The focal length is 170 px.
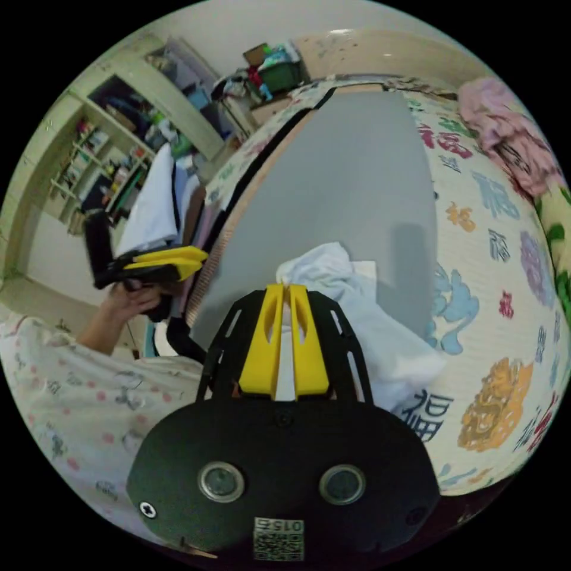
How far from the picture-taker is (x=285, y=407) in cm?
4.8

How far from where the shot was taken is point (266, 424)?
4.3 cm

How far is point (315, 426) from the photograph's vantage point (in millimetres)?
42

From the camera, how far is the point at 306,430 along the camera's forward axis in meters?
0.041
